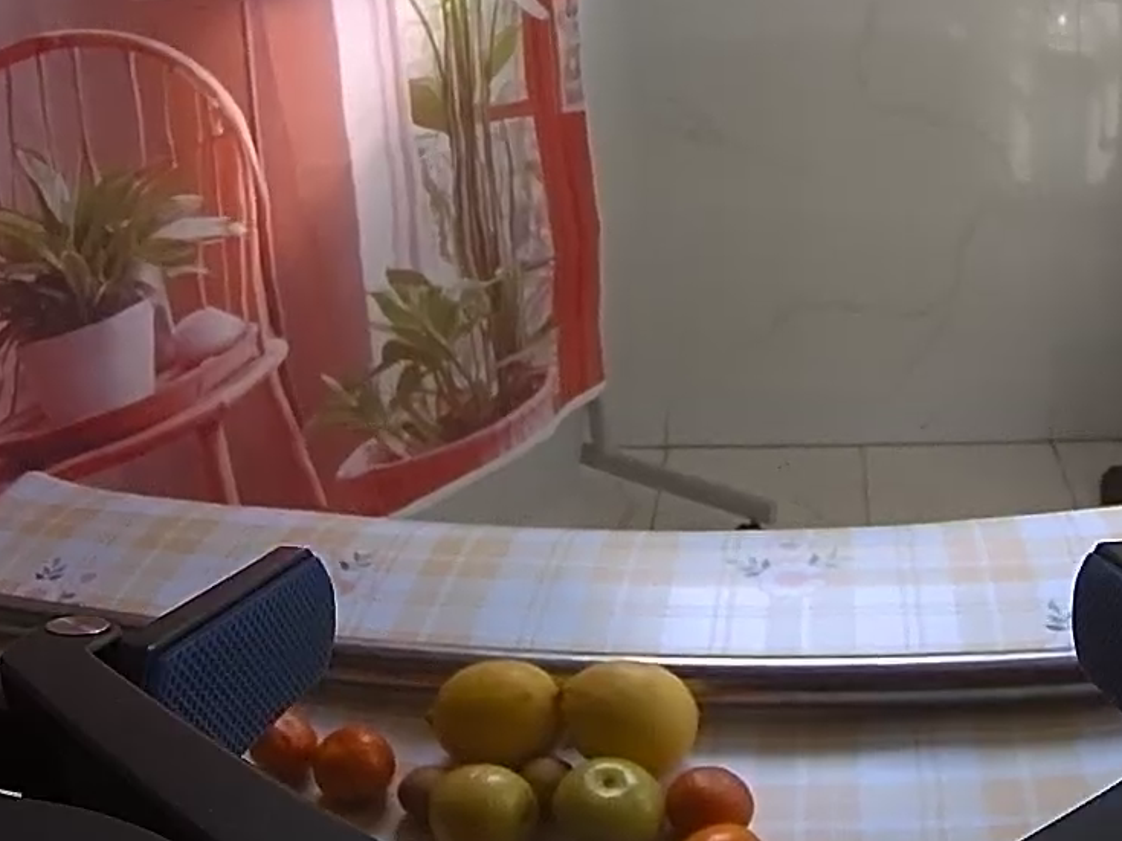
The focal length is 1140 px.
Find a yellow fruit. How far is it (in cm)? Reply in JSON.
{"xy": [632, 712], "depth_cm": 48.4}
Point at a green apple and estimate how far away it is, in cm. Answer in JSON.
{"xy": [606, 808], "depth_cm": 44.1}
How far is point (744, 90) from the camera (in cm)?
154.5
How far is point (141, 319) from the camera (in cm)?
94.0
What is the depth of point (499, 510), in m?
1.418
